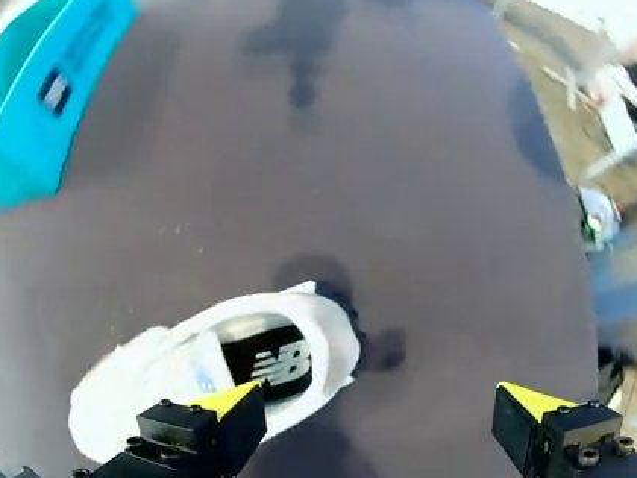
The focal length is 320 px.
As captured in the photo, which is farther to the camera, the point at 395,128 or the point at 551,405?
the point at 395,128

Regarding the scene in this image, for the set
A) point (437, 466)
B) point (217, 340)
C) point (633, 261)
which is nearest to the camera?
point (217, 340)

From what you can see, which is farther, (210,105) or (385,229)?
(210,105)

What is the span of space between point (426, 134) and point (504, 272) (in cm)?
17.1

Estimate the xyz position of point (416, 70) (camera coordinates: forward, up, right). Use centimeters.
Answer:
(35.4, 21.7, 11.3)

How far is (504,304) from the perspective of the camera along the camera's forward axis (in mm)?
276

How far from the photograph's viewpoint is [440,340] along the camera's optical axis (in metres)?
0.27

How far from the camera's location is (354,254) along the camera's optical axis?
11.32 inches

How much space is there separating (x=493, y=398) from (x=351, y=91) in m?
0.36

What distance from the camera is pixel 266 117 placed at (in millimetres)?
326

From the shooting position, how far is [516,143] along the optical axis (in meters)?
0.33

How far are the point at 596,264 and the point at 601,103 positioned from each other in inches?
64.92

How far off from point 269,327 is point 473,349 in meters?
0.19

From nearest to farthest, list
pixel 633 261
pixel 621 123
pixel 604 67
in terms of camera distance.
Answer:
pixel 633 261
pixel 621 123
pixel 604 67

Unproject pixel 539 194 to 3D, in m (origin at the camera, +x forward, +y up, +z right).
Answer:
(0.312, 0.058, 0.256)

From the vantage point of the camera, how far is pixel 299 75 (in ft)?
1.13

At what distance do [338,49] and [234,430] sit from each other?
410mm

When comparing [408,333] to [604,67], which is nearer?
[408,333]

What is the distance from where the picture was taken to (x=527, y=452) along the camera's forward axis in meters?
0.06

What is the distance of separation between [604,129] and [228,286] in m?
2.23

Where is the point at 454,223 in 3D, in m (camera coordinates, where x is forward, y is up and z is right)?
(0.298, 0.017, 0.133)

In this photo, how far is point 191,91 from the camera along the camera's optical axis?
338mm

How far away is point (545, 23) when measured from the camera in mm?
1603
